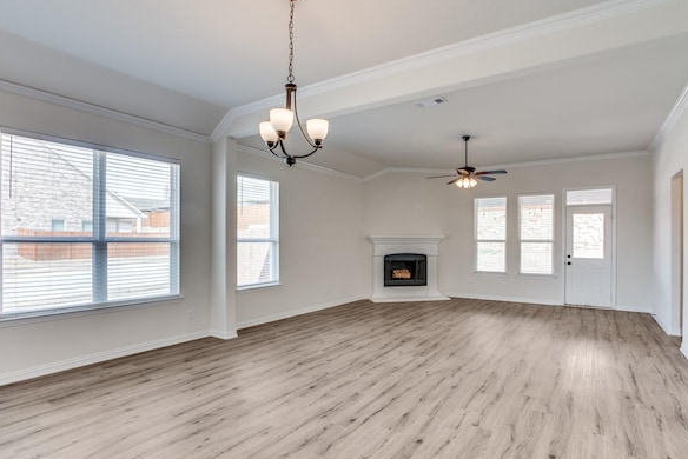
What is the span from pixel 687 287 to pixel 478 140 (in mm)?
3331

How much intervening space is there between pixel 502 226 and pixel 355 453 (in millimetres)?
6857

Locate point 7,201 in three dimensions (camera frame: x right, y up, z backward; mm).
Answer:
(-3068, 251, -3600)

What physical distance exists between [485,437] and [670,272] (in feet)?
14.8

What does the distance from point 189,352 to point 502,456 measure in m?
3.57

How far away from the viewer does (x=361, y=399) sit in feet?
10.6

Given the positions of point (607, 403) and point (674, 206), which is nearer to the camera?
point (607, 403)

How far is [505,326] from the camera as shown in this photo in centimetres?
580

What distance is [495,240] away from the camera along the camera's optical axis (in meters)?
8.22

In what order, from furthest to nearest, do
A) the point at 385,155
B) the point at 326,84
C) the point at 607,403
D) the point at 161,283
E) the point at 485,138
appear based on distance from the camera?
1. the point at 385,155
2. the point at 485,138
3. the point at 161,283
4. the point at 326,84
5. the point at 607,403

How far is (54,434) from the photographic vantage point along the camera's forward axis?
8.77 feet

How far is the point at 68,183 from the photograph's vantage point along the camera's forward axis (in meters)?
4.01

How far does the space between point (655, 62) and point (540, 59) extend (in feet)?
4.79

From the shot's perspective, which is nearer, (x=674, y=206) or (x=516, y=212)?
(x=674, y=206)

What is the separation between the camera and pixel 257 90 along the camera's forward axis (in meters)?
4.32

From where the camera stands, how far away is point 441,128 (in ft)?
18.2

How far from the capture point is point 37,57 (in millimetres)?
3470

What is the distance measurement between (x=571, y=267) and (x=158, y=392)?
289 inches

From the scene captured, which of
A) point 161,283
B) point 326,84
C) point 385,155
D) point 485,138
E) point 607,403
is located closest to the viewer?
point 607,403

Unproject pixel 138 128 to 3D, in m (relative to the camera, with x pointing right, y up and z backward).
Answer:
(-2.41, 1.18, -4.59)

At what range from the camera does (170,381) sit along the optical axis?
3.63 meters

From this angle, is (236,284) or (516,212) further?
(516,212)

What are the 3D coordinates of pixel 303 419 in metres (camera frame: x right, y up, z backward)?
(-0.30, -1.43, -2.87)
